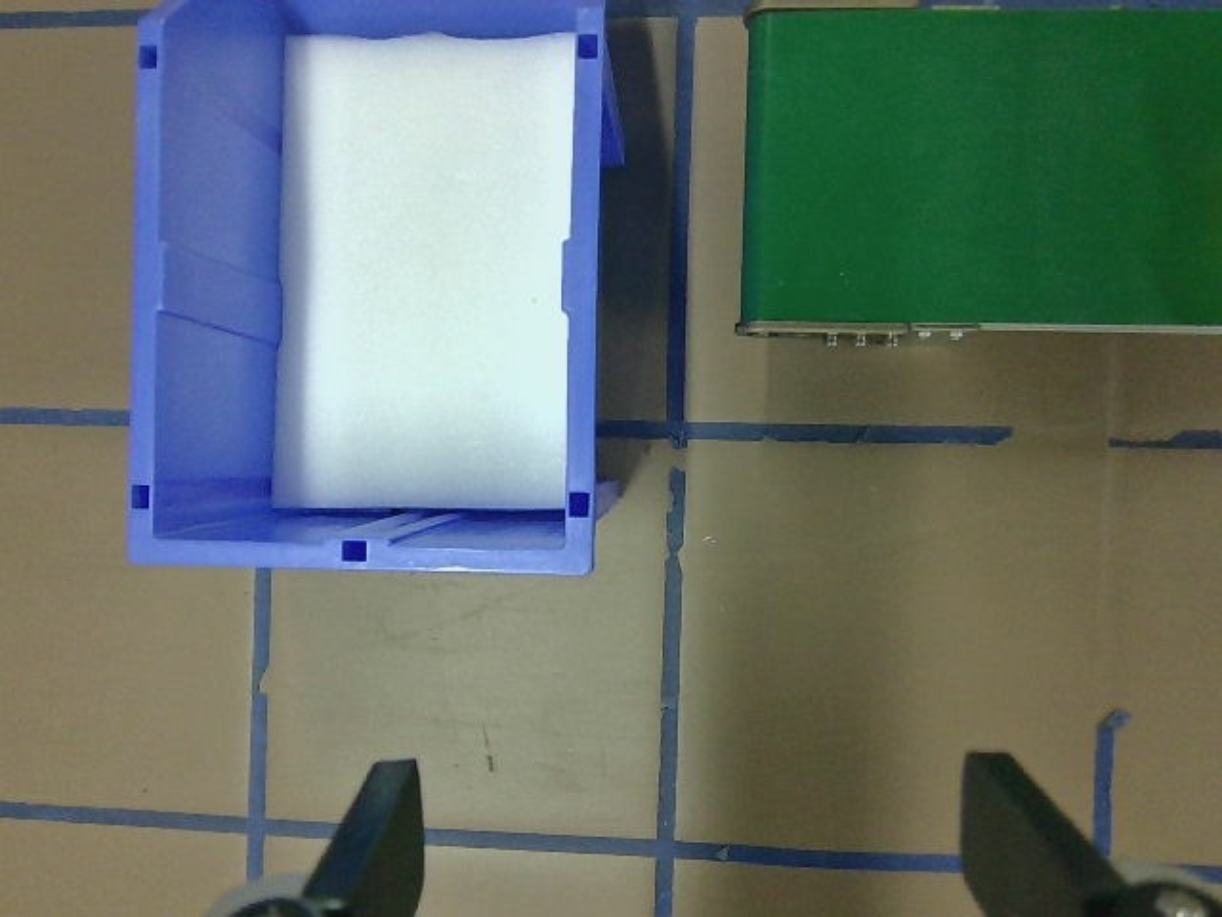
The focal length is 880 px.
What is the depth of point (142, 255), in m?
0.382
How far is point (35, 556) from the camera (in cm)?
53.3
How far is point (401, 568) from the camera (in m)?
0.366
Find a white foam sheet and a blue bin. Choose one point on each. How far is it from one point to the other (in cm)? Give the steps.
White foam sheet: at (422, 390), depth ≈ 47.3 cm
Blue bin: at (210, 62), depth ≈ 41.5 cm
Difference across the image ≈ 17.4 cm
Depth difference = 47.3 − 41.5 = 5.8 cm
Distance = √(difference across the image² + depth difference²) = √(17.4² + 5.8²) = 18.3 cm
